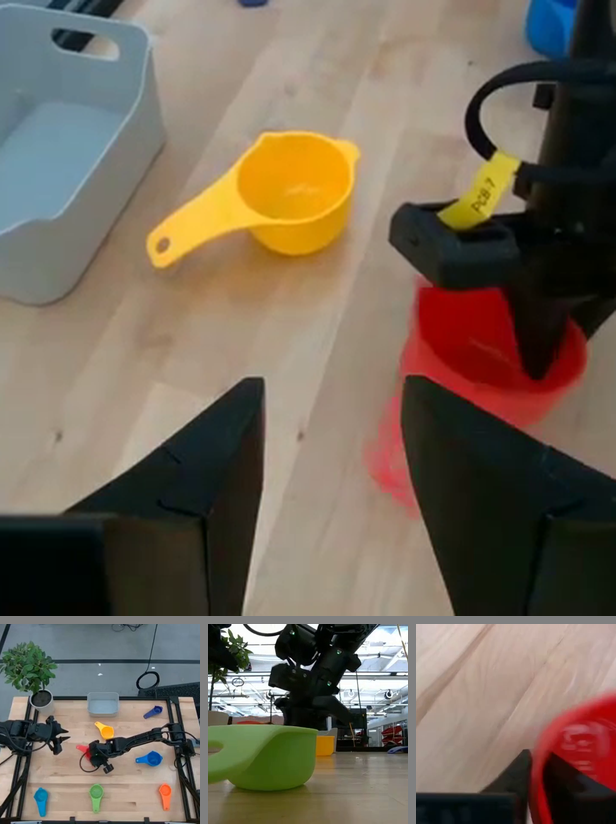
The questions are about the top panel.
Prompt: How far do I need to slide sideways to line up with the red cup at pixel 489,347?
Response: Right: 10.1 centimeters

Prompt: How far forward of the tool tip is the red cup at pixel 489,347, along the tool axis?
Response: 18.4 centimeters

